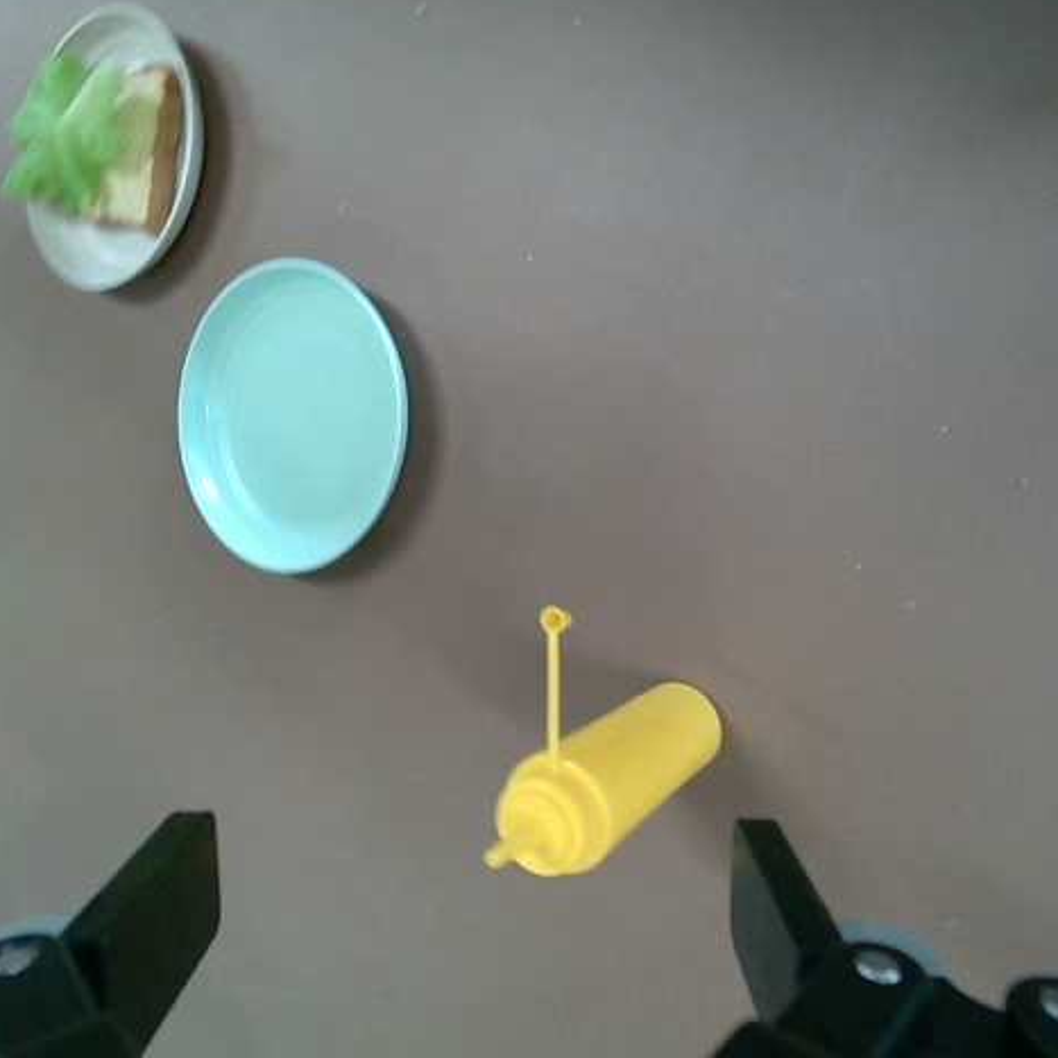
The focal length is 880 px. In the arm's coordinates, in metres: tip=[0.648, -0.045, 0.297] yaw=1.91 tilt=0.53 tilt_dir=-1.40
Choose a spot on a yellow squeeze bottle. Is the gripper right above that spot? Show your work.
Yellow squeeze bottle: pixel (596, 780)
Spot straight below the gripper: (821, 621)
Error right in the picture: about -0.057 m
Error up in the picture: about -0.048 m
Picture right, in the arm's axes = (cos(yaw), sin(yaw)) = (cos(1.91), sin(1.91)) = (-0.333, 0.943)
Picture up, in the arm's axes = (-sin(yaw), cos(yaw)) = (-0.943, -0.333)
Move = error right * picture right + error up * picture up = -0.057 * (-0.333, 0.943) + (-0.048) * (-0.943, -0.333) = (0.064, -0.038) m
Target = tip + move = (0.648, -0.045) + (0.064, -0.038) = (0.712, -0.083) m
Length of the move = sqrt(0.064^2 + (-0.038)^2) = 0.074 m
Lined up (within 0.02 m)? 0.074 >= 0.02, so no
